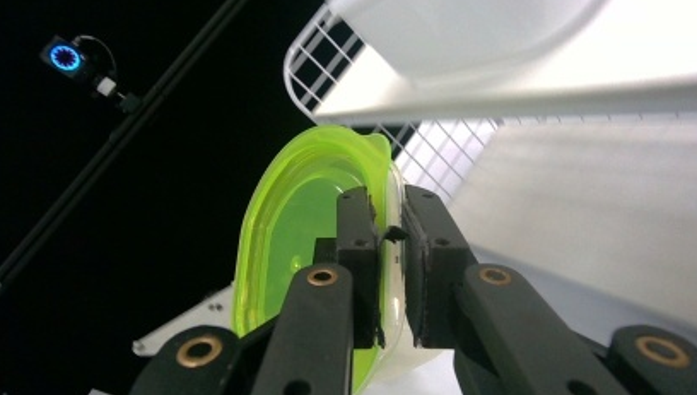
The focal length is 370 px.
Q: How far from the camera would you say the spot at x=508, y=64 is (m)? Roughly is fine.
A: Roughly 0.16 m from the viewpoint.
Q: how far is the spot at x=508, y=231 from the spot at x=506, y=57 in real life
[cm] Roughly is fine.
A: About 22 cm.
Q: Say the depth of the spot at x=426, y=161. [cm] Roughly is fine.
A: 53 cm.
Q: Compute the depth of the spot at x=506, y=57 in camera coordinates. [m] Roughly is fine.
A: Roughly 0.15 m from the viewpoint.
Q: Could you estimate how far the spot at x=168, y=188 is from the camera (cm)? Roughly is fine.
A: Estimated at 106 cm.
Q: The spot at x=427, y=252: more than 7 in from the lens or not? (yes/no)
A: No
